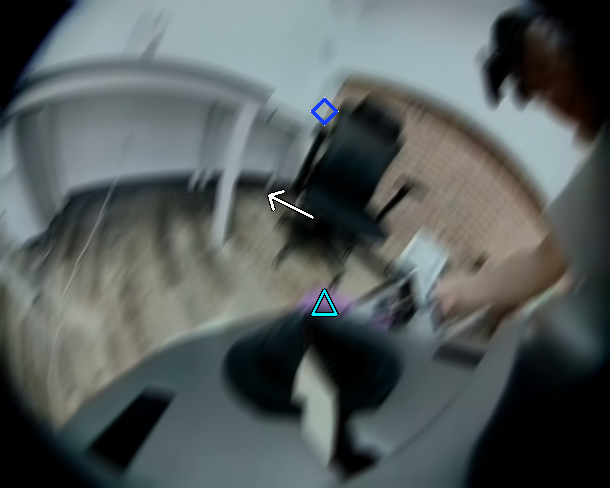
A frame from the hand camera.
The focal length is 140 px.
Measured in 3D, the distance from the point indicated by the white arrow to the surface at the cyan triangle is 1.37 meters.
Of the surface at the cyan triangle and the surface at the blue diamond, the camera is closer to the surface at the cyan triangle.
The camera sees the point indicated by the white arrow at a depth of 1.43 meters.
